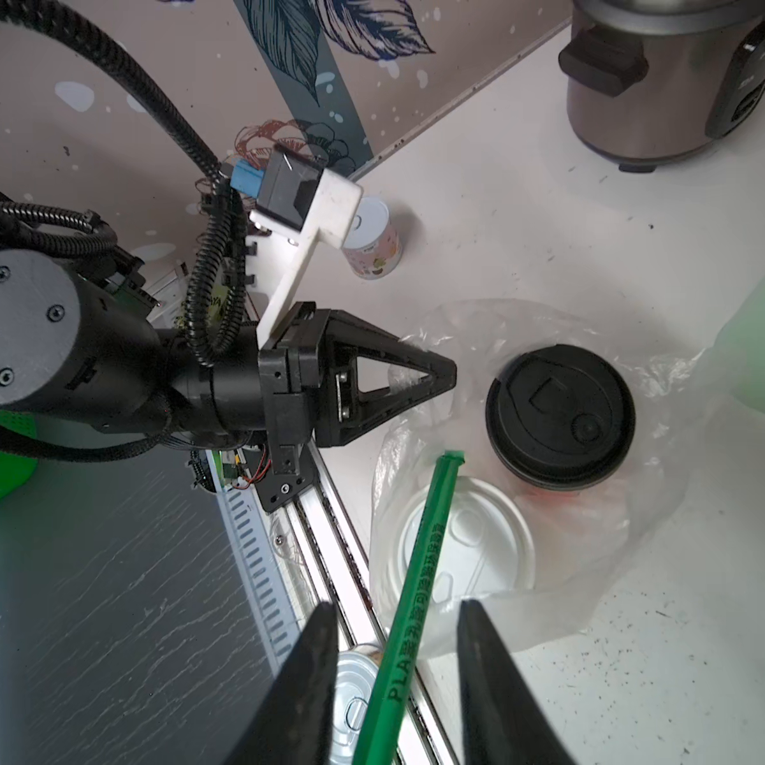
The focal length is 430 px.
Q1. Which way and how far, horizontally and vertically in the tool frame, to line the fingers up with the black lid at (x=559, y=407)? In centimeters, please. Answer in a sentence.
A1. In the gripper's own frame, pointing the fingers straight at the black lid at (x=559, y=407) calls for a shift of 9.7 centimeters to the right and 4.4 centimeters down.

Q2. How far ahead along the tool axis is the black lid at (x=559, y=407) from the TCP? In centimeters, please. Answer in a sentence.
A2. Only counting the approach direction, the black lid at (x=559, y=407) is forward of the fingertip plane by 16.5 centimeters.

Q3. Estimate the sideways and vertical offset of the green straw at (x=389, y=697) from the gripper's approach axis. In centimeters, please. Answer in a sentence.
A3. Aligning the claw with the green straw at (x=389, y=697) in the end effector's frame takes 0.3 centimeters to the left and 6.1 centimeters down.

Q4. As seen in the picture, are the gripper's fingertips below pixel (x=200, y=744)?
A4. Nope.

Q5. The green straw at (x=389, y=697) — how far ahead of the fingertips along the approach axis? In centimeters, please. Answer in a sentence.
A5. The fingertips would come level with the green straw at (x=389, y=697) after a forward move of 1.9 centimeters.

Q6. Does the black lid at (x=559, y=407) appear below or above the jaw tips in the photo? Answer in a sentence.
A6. The black lid at (x=559, y=407) appears above the jaw tips in the photo.

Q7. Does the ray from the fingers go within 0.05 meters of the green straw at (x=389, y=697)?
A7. nope

